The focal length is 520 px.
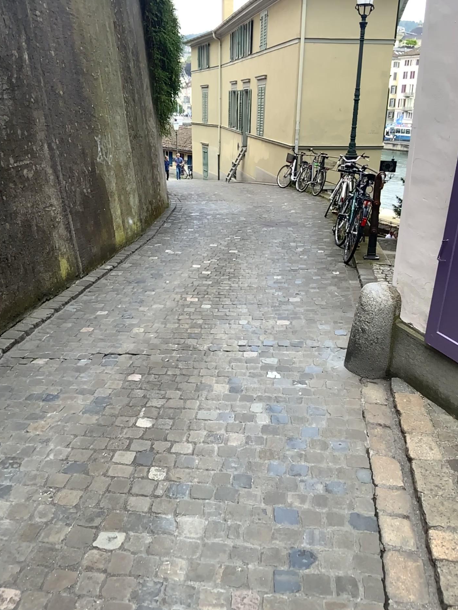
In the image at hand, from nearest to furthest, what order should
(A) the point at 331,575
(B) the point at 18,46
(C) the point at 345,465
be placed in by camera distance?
1. (A) the point at 331,575
2. (C) the point at 345,465
3. (B) the point at 18,46

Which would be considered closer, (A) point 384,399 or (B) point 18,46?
(A) point 384,399

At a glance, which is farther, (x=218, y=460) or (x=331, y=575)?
(x=218, y=460)

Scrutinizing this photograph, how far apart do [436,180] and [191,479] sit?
74.3 inches

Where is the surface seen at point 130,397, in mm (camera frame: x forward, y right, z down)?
(2985, -562, 529)

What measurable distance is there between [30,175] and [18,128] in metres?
0.37

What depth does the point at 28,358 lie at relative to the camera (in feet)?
11.6

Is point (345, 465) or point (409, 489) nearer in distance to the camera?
point (409, 489)

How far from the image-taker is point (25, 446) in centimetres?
252

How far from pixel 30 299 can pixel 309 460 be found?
113 inches

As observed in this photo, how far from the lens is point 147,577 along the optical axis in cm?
179

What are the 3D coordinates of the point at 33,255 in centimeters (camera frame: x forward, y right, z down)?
(430, -162, -41)

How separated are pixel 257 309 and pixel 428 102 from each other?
218cm

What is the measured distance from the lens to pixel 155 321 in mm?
4151

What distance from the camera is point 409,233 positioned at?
284 cm

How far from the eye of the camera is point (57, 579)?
1777 millimetres

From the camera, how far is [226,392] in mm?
3032

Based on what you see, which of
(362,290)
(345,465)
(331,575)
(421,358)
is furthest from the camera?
(362,290)

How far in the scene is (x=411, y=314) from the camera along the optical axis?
9.56 feet

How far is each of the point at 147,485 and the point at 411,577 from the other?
109 cm

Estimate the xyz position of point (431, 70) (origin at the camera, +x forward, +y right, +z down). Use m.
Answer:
(2.60, 1.02, -1.18)

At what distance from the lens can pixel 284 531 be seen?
1992 millimetres

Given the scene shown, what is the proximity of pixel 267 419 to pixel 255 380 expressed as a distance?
1.47ft
